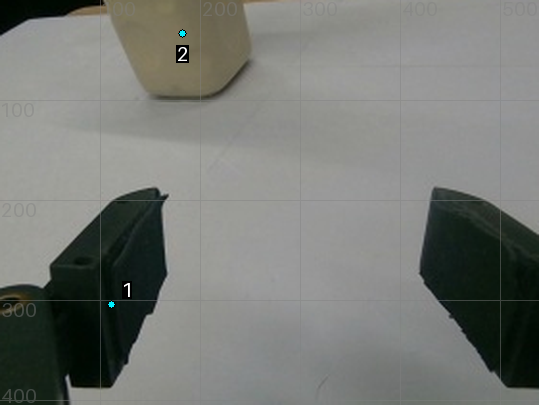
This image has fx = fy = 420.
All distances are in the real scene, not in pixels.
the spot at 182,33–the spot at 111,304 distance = 25 cm
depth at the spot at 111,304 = 7 cm
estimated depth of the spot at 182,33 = 28 cm
